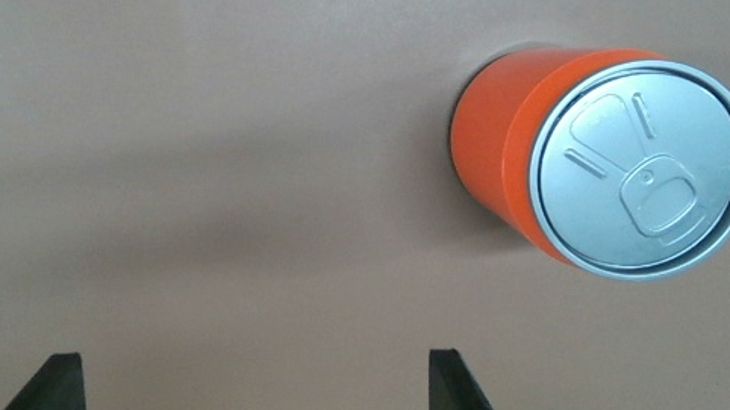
If the end effector travels 60 cm straight along where it's pointed, does it stop short of the can? Answer in JSON.

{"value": false}

Please report the left/right offset of the can from the gripper. Use centimeters. Answer in JSON. Use signs: + is right.

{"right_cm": 24.5}

Up or down in my own frame, to aim at the can? Answer in JSON.

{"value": "up"}

